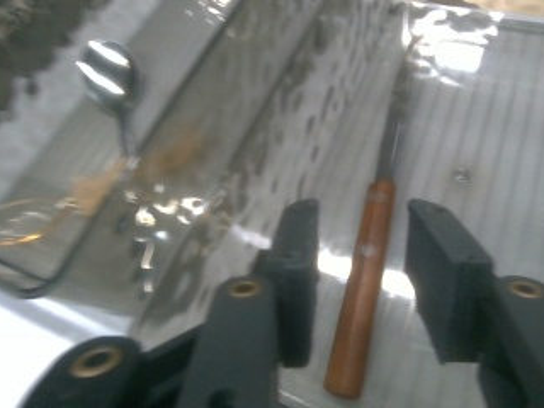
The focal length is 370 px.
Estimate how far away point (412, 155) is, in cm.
20.5
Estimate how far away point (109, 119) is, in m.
0.248
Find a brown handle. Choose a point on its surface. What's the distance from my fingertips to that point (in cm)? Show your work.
Where the fingertips would meet: pixel (358, 226), depth: about 11.2 cm
Brown handle: pixel (344, 374), depth: about 15.4 cm
Ahead = object depth - fingertip depth = 15.4 - 11.2 = 4.2 cm
Right of the fingertips: about -0.3 cm
Down from the fingertips: about 6.5 cm
Straight-line distance = sqrt(ahead^2 + right^2 + down^2) = sqrt(4.2^2 + (-0.3)^2 + 6.5^2) = 7.7 cm
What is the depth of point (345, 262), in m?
0.183
